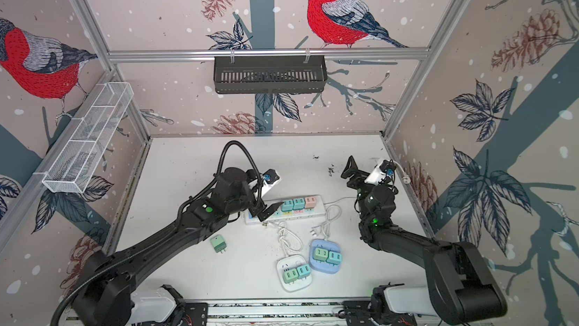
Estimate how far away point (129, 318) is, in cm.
45.8
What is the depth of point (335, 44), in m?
0.949
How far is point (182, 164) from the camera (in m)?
1.149
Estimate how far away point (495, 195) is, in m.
0.687
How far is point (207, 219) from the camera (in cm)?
56.2
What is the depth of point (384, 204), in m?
0.645
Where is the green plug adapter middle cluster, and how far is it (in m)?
(290, 276), 0.755 m
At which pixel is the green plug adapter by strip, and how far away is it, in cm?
(319, 254), 79.7 cm
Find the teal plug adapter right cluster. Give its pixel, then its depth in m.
(303, 271), 0.763 m
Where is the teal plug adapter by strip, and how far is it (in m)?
(335, 258), 0.787 m
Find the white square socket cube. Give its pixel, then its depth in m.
(294, 272), 0.759 m
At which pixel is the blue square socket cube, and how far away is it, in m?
(316, 266), 0.820 m
